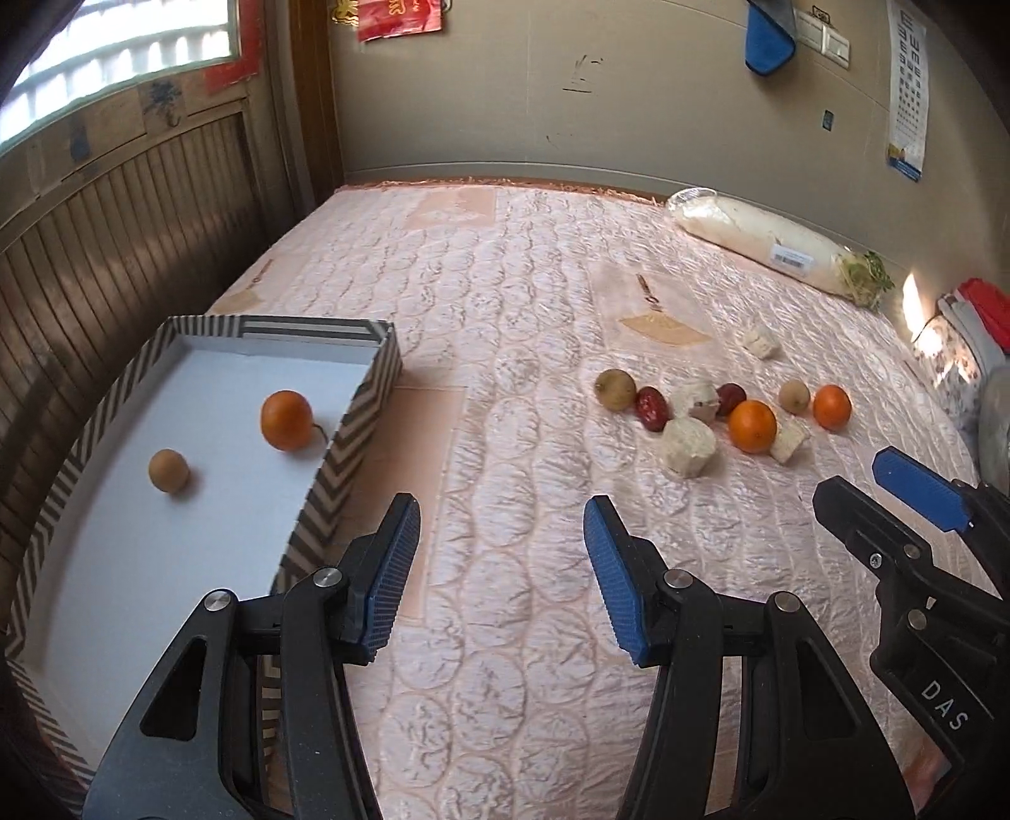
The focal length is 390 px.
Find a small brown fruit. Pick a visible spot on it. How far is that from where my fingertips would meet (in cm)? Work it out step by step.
Where the fingertips would meet: pixel (498, 513), depth ≈ 13.1 cm
Small brown fruit: pixel (615, 388), depth ≈ 21.3 cm
Forward = object depth - fingertip depth = 21.3 - 13.1 = 8.2 cm
Right of the fingertips ≈ 6.6 cm
Down from the fingertips ≈ -4.8 cm
Total distance = sqrt(forward^2 + right^2 + down^2) = sqrt(8.2^2 + 6.6^2 + (-4.8)^2) = 11.6 cm
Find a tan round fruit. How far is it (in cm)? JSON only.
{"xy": [166, 468], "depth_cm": 16.0}
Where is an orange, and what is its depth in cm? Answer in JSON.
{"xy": [752, 422], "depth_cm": 19.2}
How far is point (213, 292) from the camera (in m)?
0.43
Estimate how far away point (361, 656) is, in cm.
6.2
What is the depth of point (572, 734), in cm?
11.3
